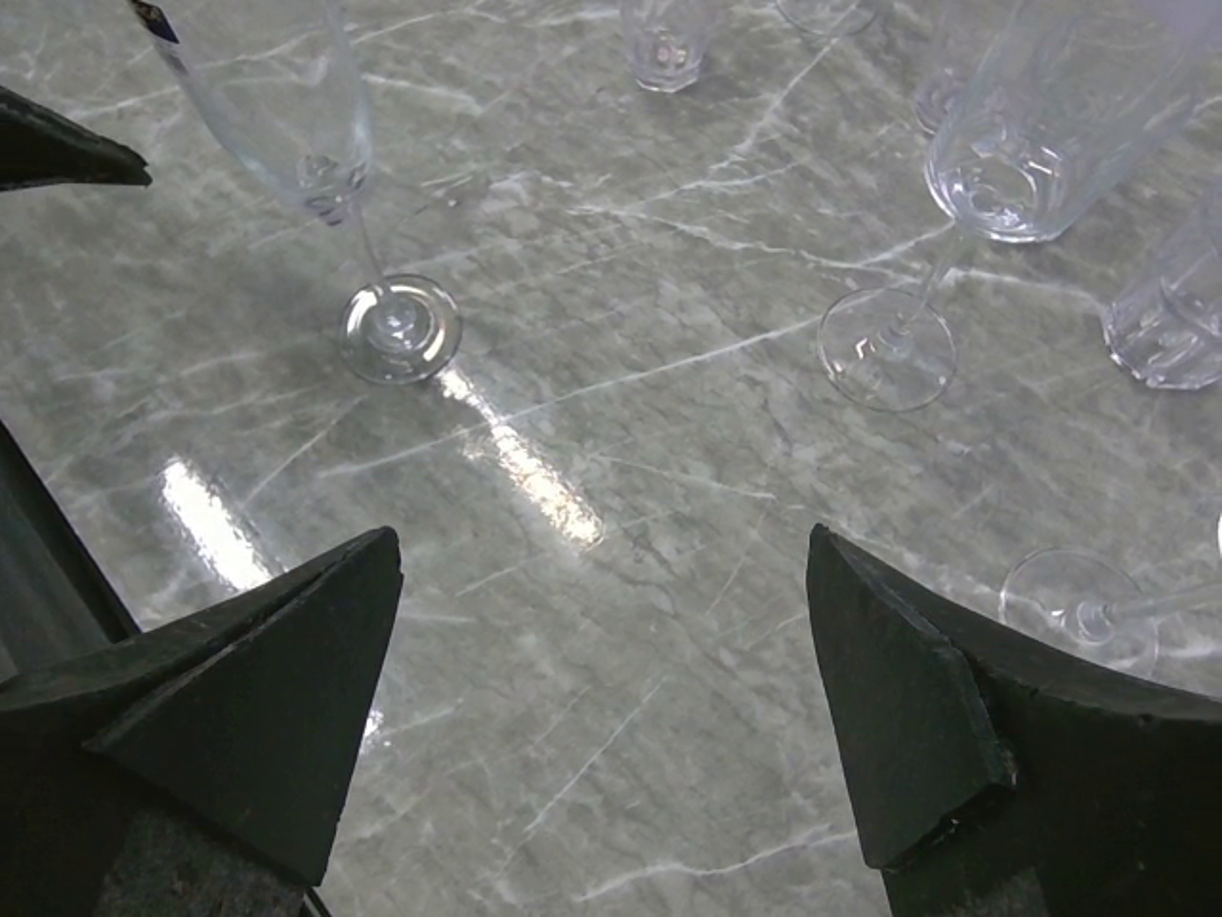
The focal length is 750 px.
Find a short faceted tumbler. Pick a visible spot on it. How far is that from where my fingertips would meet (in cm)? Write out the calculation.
Where the fingertips would meet: at (598, 548), depth ≈ 14.9 cm
Short faceted tumbler: at (669, 33), depth ≈ 47.4 cm
Forward = object depth − fingertip depth = 47.4 − 14.9 = 32.5 cm
Right of the fingertips ≈ 3.3 cm
Down from the fingertips ≈ -28.6 cm
Distance = √(forward² + right² + down²) = √(32.5² + 3.3² + (-28.6)²) = 43.4 cm
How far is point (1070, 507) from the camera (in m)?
0.371
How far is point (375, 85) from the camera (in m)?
0.462
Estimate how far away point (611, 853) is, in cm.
31.4
